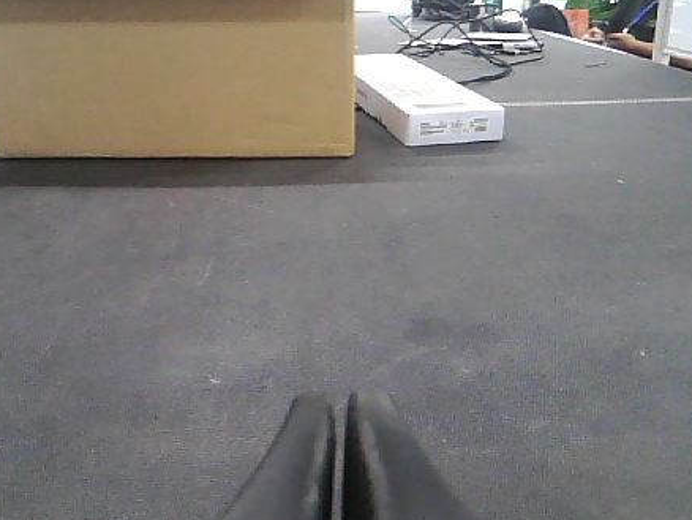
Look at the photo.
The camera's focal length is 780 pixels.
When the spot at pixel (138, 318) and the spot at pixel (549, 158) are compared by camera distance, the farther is the spot at pixel (549, 158).
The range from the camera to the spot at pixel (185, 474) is 15.7 inches.
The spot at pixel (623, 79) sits 60.3 inches from the camera.
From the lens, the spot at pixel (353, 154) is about 39.4 inches away.
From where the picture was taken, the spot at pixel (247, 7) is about 35.3 inches away.
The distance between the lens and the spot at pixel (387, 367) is 19.6 inches.
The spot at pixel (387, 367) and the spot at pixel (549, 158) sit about 22.5 inches from each other.
